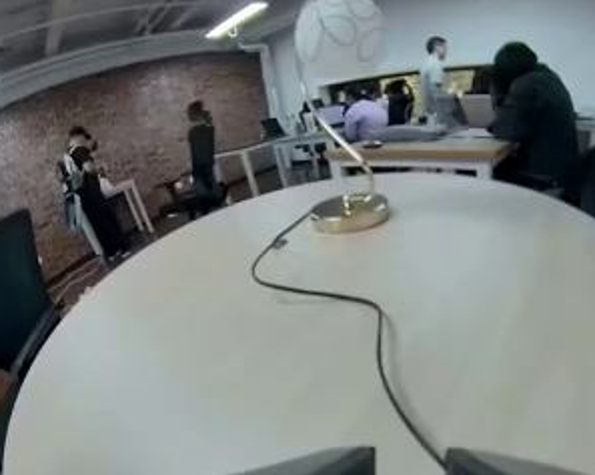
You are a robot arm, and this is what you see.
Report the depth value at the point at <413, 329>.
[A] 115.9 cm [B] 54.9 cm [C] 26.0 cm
C
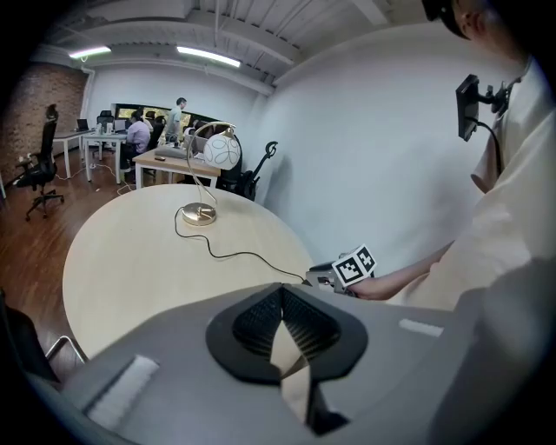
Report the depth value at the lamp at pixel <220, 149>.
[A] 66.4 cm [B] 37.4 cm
B
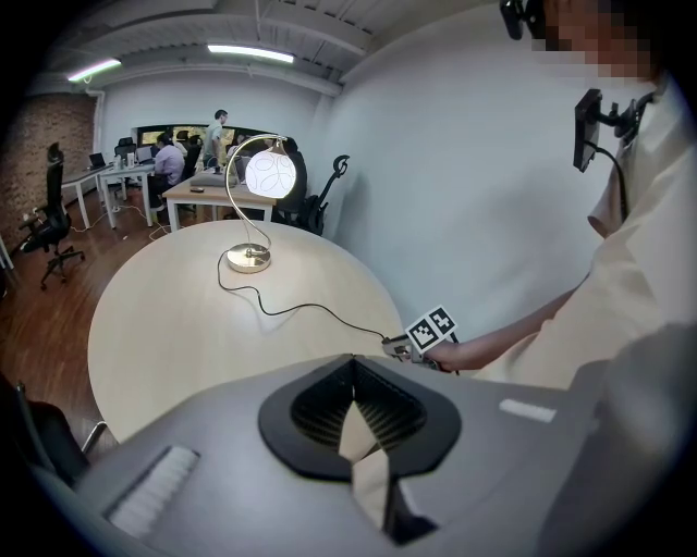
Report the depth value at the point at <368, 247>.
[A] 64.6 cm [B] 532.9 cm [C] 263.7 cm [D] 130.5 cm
D
